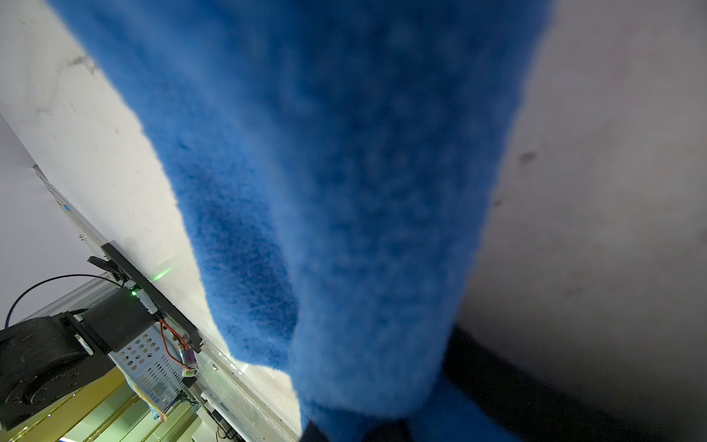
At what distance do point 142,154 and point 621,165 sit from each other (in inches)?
7.03

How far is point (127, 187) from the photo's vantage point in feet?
0.570

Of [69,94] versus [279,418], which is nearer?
[69,94]

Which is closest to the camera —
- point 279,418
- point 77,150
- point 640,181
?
point 640,181

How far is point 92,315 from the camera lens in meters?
0.308

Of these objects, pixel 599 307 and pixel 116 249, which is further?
pixel 116 249

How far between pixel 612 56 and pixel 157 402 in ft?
2.771

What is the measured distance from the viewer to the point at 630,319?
0.047 m

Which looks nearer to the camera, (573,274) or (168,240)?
(573,274)

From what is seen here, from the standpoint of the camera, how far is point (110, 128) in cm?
13.6

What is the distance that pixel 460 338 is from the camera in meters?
0.080

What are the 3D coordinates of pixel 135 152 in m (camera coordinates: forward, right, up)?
(0.134, -0.116, 0.034)

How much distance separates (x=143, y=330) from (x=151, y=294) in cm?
5.5

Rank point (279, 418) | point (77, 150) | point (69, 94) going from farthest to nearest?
1. point (279, 418)
2. point (77, 150)
3. point (69, 94)

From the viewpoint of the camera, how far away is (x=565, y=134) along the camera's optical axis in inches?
1.59

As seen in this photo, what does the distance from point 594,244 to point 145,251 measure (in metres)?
0.322

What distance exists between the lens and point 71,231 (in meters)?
0.519

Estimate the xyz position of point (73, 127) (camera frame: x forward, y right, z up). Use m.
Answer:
(0.173, -0.193, 0.060)

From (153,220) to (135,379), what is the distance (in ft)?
1.742

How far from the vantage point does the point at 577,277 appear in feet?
0.159

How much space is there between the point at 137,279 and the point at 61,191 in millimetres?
183

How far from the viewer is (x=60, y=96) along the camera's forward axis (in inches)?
6.12

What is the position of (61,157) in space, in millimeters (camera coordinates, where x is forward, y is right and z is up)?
(248, -289, 58)
